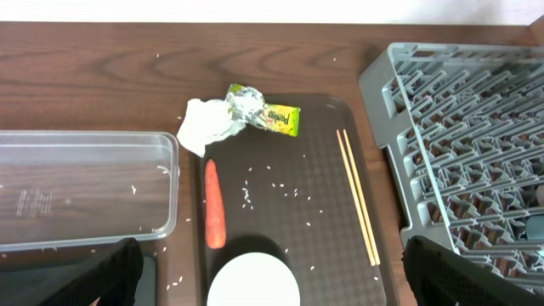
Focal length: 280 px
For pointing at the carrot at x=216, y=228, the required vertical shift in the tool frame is down.
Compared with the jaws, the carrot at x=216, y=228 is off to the left.
